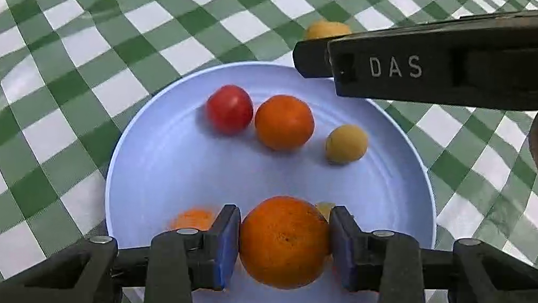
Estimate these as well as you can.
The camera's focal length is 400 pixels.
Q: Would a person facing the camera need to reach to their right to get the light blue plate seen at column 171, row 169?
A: yes
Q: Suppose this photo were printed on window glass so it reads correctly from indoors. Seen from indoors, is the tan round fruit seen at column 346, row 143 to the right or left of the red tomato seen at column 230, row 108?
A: right
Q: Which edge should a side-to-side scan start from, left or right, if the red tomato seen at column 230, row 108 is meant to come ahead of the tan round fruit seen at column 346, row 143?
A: left
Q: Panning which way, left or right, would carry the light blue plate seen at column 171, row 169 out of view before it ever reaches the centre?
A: right
